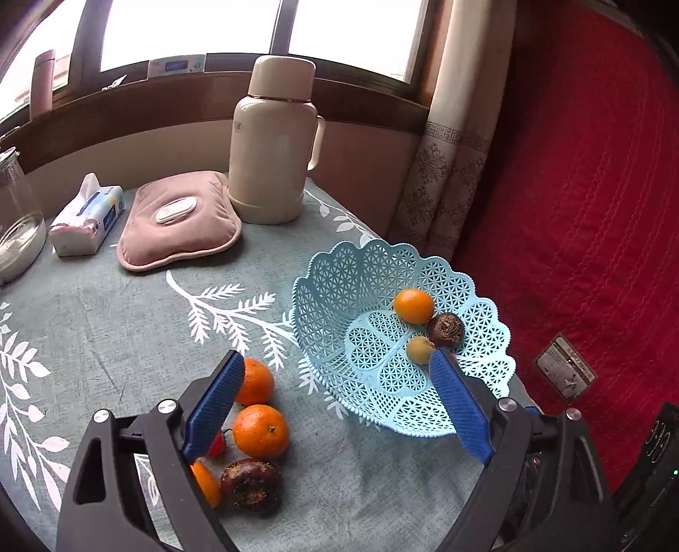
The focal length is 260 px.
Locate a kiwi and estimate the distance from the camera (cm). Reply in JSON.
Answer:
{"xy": [419, 349], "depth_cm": 23.0}

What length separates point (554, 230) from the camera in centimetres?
67.2

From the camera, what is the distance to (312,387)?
8.19 inches

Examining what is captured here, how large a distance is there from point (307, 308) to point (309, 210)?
0.245 meters

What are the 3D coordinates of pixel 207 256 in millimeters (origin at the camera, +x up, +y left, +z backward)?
(29, 157, -290)

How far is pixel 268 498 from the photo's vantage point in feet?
0.393

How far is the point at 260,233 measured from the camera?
346 mm

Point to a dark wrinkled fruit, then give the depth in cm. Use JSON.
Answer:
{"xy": [445, 329], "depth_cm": 25.3}

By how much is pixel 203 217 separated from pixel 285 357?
0.652 feet

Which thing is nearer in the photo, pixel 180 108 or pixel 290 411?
pixel 290 411

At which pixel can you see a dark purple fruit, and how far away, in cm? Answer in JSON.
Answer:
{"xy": [251, 484], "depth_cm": 11.9}

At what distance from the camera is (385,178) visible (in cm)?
86.1

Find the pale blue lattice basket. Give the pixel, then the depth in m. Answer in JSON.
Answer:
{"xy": [339, 297], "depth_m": 0.271}

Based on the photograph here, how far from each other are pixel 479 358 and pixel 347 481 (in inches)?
6.86

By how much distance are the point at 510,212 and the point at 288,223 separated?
856 millimetres

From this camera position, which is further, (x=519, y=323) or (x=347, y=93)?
(x=519, y=323)

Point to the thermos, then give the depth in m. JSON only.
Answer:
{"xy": [271, 140], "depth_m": 0.302}

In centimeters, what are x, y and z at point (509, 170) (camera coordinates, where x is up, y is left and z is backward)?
(41.9, -65.3, -76.7)

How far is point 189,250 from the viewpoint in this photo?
0.883ft

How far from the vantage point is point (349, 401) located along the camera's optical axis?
162mm

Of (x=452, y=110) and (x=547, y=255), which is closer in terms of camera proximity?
(x=452, y=110)

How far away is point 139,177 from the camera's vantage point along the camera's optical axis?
0.418 meters
